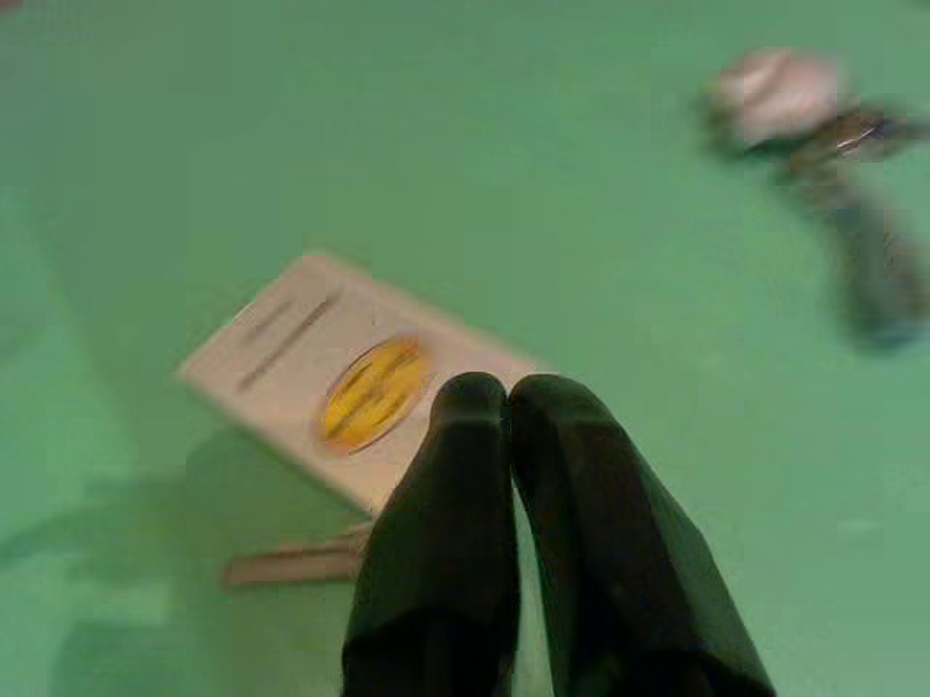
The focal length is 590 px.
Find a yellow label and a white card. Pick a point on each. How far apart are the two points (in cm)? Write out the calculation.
Yellow label: at (375, 392), depth ≈ 17.0 cm
White card: at (334, 363), depth ≈ 18.0 cm
Offset in the image plane ≈ 1.6 cm
Depth offset = 18.0 - 17.0 = 1.0 cm
Straight-line distance = √(offset in the image plane² + depth offset²) = √(1.6² + 1.0²) = 1.9 cm
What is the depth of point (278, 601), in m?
0.146
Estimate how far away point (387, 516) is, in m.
0.072
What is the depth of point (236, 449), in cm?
16.8
